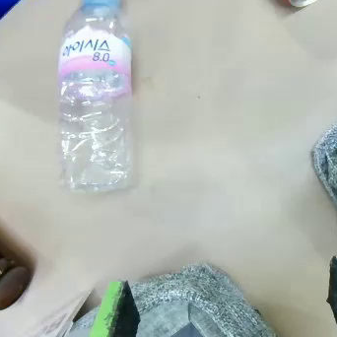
Question: Distance from pixel (144,170) to pixel (234,327) in cm?
Answer: 13.7

Question: Distance from pixel (228,108) to pixel (93,143) in cm?
Answer: 9.9

Question: Distance from pixel (335,211) to pixel (300,253) in cm?
Answer: 3.8

Question: At what distance from the camera does pixel (228,108) appear in cm?
Answer: 25.5

Question: Depth of pixel (144,170) from the viewer in cm?
Answer: 26.7

Question: Tell me the distance between the camera and pixel (93,143). Use cm.
Answer: 24.2

